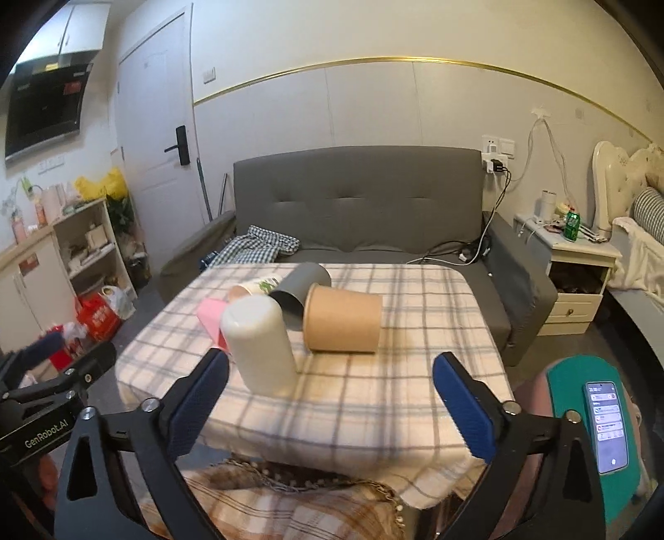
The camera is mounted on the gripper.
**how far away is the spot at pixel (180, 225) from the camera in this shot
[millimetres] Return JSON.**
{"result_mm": 1499}

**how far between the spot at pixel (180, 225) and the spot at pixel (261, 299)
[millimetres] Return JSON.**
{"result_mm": 1609}

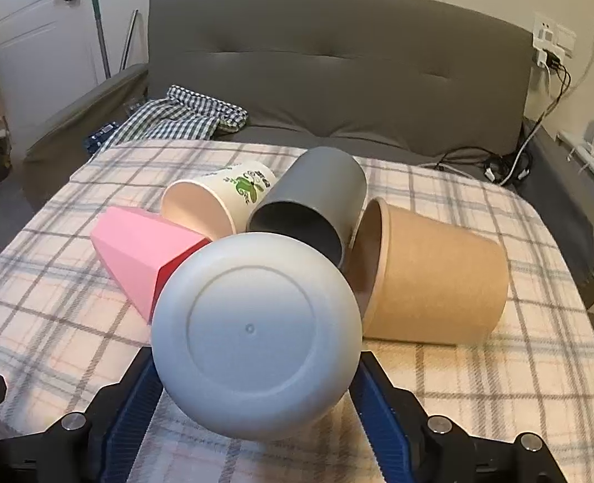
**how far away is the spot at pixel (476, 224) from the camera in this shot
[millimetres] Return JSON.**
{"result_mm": 330}

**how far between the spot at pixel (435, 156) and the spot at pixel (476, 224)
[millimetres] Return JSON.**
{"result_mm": 649}

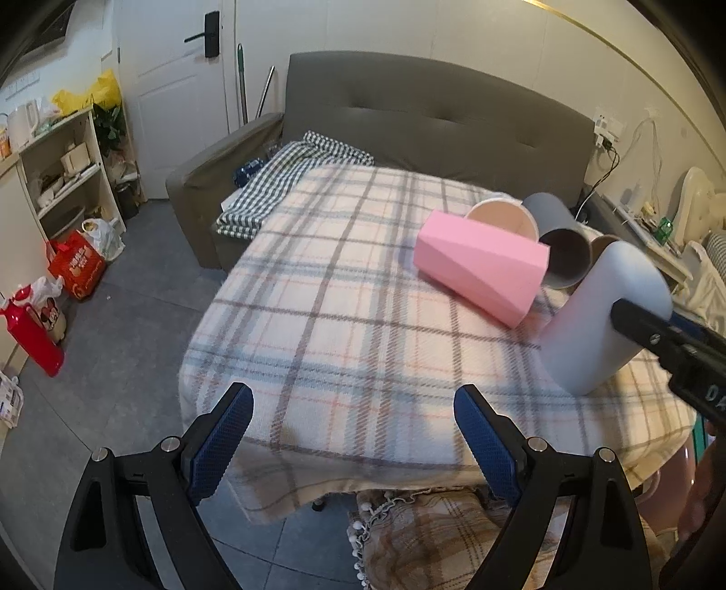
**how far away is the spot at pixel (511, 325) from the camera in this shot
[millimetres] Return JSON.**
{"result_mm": 185}

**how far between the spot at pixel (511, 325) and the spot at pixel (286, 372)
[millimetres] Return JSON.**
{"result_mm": 162}

